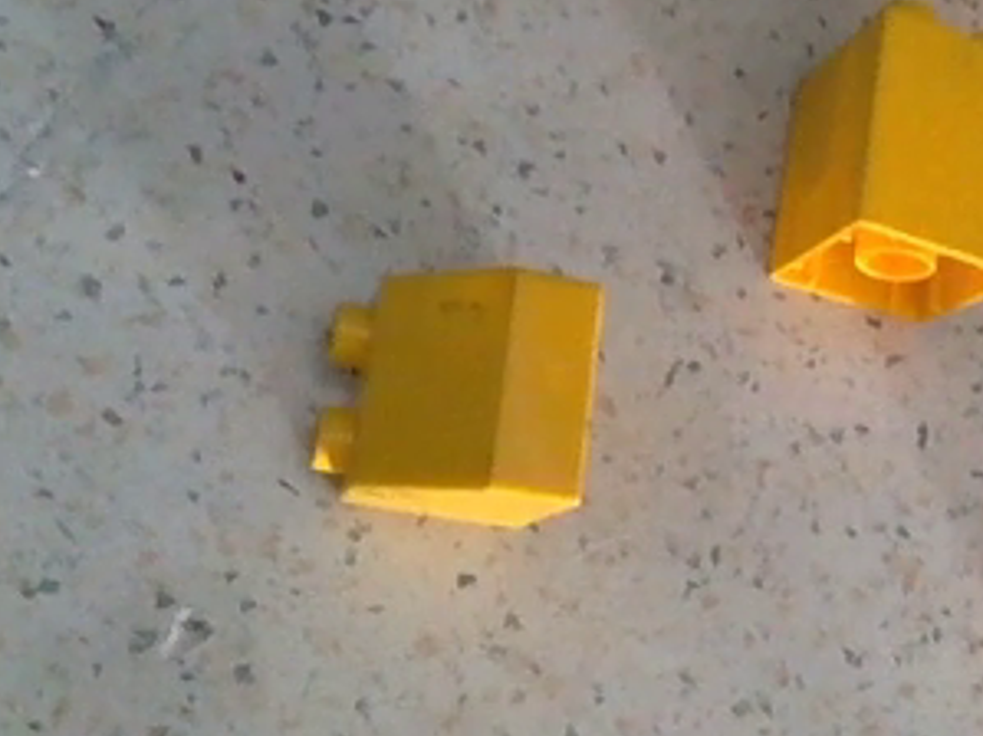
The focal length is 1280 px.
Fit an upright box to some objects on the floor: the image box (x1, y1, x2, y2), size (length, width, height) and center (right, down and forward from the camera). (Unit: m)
- yellow toy block: [312, 269, 602, 526], [0.034, 0.033, 0.031], [-0.007, 0.005, 0.185] m

